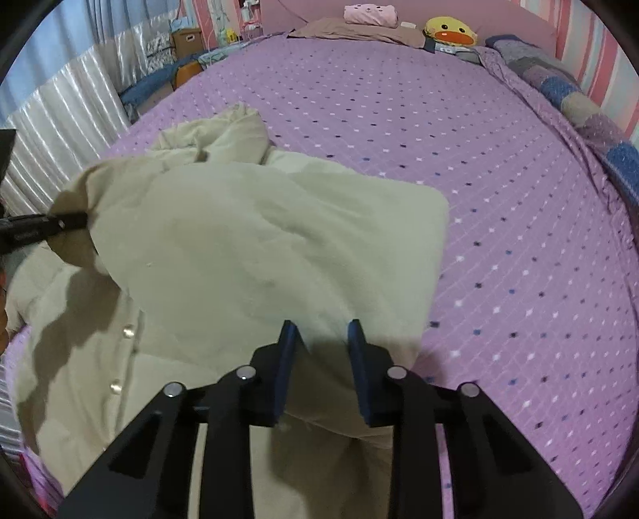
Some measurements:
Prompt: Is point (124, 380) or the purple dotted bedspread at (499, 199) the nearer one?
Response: Point (124, 380)

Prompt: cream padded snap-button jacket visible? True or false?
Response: True

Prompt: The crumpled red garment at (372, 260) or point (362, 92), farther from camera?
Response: I can't answer that: there isn't a crumpled red garment in the photo.

